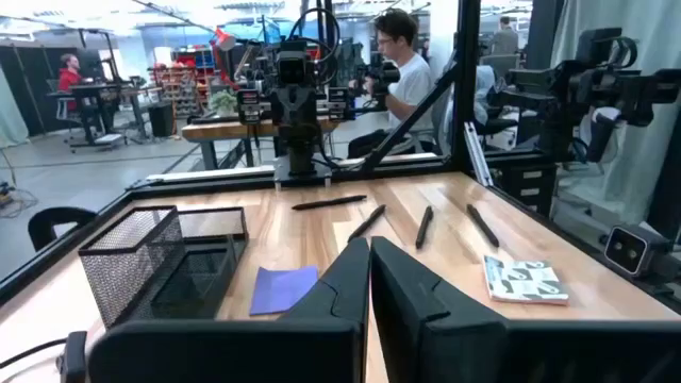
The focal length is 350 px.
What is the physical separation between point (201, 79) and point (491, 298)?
529.8cm

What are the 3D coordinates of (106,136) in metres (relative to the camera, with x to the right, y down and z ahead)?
(-3.470, -0.849, 5.021)

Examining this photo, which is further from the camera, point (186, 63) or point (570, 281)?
point (186, 63)

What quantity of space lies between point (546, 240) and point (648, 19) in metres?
2.43

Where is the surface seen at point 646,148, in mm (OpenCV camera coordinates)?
(1852, -281, 2078)

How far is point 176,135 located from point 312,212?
5.30 metres

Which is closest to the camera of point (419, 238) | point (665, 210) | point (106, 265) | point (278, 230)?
point (106, 265)

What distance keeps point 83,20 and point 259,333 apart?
6202mm

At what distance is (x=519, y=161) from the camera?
79.5 cm

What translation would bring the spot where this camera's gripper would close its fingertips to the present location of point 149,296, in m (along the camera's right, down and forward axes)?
(-0.221, 0.092, 0.263)

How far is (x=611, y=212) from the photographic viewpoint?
2356 millimetres

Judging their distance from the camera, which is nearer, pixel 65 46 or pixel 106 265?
pixel 106 265

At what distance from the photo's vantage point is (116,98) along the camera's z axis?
16.110 feet

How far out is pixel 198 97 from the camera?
487.7cm

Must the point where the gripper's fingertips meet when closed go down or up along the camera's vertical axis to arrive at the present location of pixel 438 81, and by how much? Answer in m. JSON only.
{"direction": "up", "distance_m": 0.256}

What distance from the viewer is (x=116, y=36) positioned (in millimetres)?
4708

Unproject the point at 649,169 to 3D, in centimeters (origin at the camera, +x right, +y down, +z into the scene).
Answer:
(188.4, -15.2, 209.1)

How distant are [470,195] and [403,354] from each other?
640mm

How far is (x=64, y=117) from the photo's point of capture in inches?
195.86

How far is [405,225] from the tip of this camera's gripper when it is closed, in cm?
46.3

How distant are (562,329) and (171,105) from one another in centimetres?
561.2

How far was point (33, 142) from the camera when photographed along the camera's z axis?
5.26 m

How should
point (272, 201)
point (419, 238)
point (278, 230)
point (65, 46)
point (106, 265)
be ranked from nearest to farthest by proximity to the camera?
point (106, 265) → point (419, 238) → point (278, 230) → point (272, 201) → point (65, 46)

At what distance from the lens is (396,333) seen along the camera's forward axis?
0.08m

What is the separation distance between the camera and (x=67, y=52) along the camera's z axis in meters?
4.72

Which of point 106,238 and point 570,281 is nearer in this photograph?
point 106,238

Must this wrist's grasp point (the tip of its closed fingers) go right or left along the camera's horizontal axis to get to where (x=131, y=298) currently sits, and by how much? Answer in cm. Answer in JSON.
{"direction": "left", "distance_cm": 22.8}
